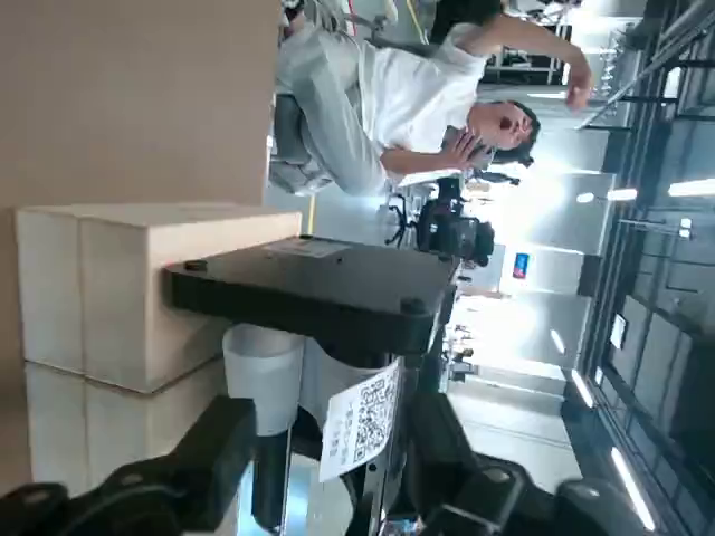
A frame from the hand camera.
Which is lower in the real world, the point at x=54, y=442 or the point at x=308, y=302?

the point at x=54, y=442

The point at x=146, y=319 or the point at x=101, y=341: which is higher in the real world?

the point at x=146, y=319

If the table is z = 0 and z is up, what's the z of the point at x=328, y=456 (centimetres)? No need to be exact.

~21 centimeters

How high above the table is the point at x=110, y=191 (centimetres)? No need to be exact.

~0 centimeters

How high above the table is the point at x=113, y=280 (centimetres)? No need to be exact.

~7 centimeters

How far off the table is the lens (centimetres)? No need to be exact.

~28 centimeters

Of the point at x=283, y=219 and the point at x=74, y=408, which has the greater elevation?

the point at x=283, y=219

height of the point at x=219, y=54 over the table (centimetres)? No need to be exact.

~0 centimeters

